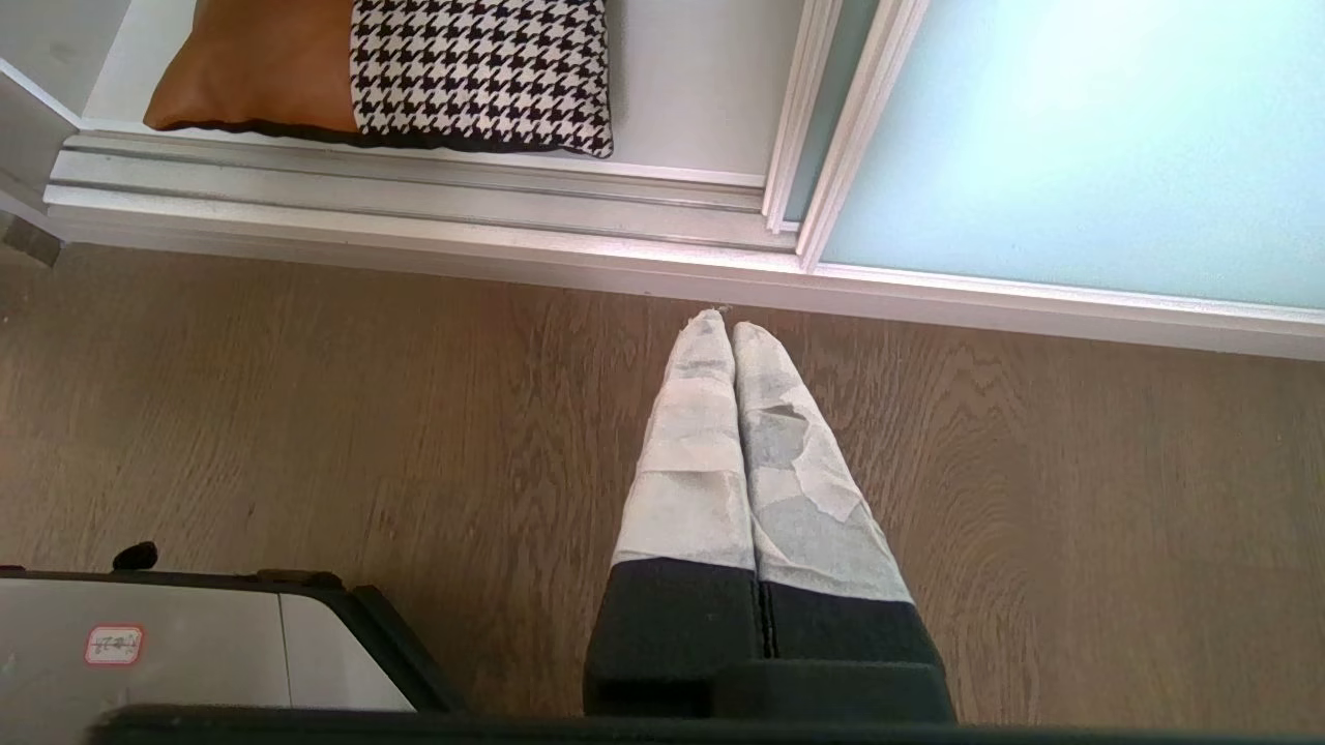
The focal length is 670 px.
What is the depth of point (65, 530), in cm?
67.2
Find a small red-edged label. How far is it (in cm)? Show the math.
Position in the image: (112, 639)
Endpoints: (86, 645), (142, 645)
Apparent size = 142 - 86 = 56 px
Actual size ≈ 3.4 cm
Depth = focal length · actual size / apparent size = 670 · 3.4 / 56 = 40.7 cm
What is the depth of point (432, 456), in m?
0.696
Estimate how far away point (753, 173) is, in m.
0.695
